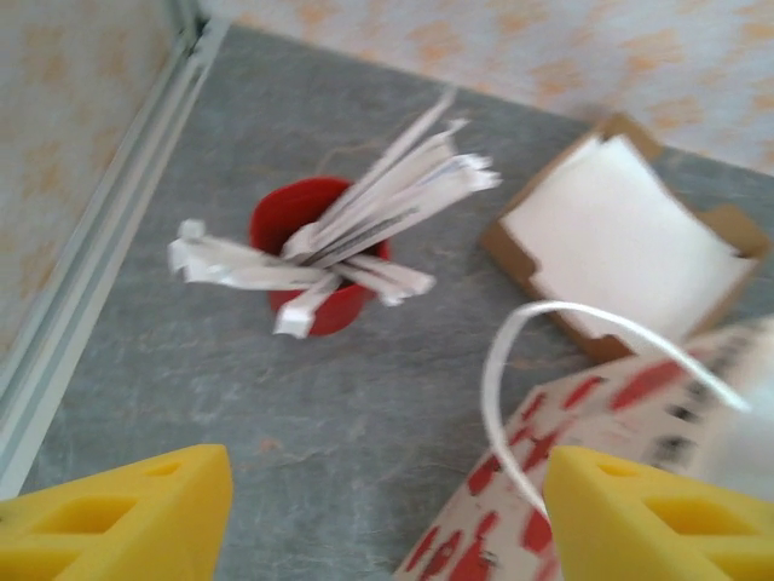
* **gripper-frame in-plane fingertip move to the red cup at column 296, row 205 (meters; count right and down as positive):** (-0.072, 0.029)
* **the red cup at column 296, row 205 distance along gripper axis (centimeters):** 29.5
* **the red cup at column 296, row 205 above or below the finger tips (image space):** above
